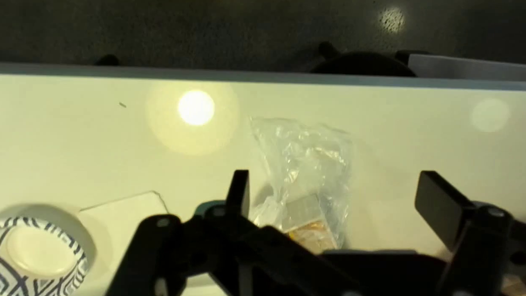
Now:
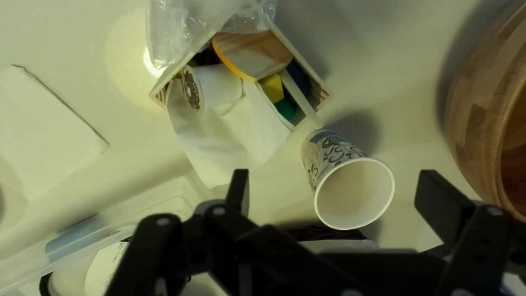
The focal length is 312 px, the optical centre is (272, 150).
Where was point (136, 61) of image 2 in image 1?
hidden
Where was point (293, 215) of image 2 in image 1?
out of view
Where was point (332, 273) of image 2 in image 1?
on the gripper
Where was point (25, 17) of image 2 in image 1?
[175, 170]
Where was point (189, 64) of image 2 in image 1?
hidden
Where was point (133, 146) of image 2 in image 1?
hidden
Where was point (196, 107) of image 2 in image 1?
hidden
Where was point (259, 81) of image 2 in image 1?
hidden
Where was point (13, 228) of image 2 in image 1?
[82, 285]
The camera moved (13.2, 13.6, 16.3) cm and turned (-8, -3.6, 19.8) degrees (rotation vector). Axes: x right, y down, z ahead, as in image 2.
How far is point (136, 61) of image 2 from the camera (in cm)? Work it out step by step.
In image 1: hidden, so can't triangulate
Depth ≈ 33.8 cm
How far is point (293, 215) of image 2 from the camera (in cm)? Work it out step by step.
In image 1: out of view, so can't triangulate
Depth ≈ 46.3 cm
